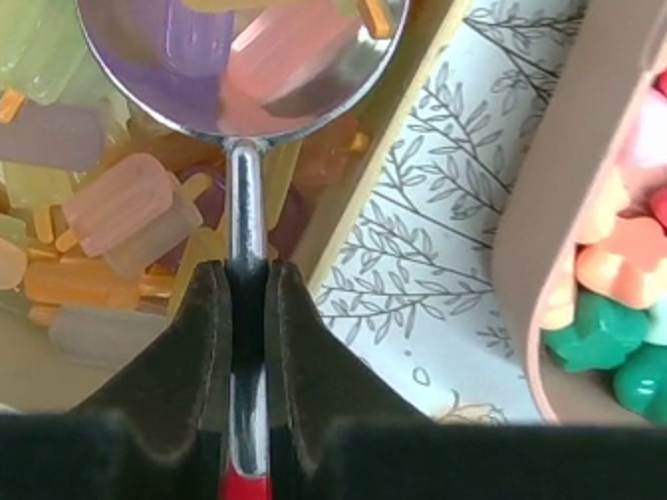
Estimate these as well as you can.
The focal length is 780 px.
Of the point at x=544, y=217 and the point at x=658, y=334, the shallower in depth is the point at x=544, y=217.
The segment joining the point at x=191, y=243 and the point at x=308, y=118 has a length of 5 cm.
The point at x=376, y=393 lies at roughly 9 cm from the camera.
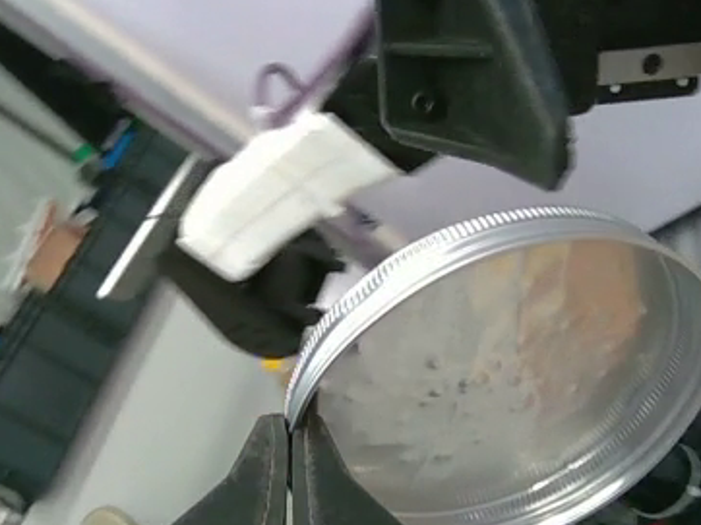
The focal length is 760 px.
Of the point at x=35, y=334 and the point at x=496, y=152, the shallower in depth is the point at x=496, y=152.
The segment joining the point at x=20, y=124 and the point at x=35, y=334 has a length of 109 cm.
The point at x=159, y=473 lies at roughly 237 cm from the camera.
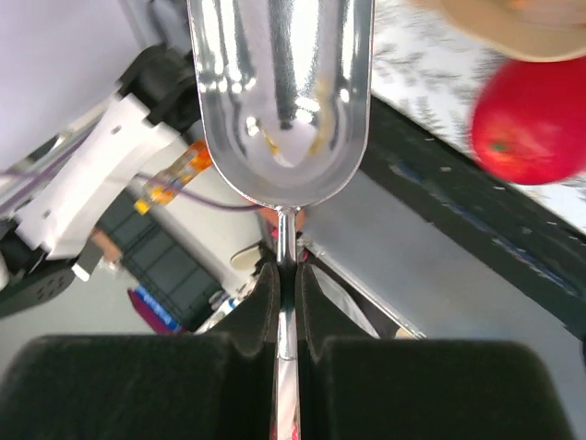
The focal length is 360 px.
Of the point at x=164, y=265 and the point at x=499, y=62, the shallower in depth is the point at x=499, y=62.
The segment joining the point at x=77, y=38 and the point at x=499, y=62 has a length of 65 cm.
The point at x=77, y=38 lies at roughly 60 cm from the camera.
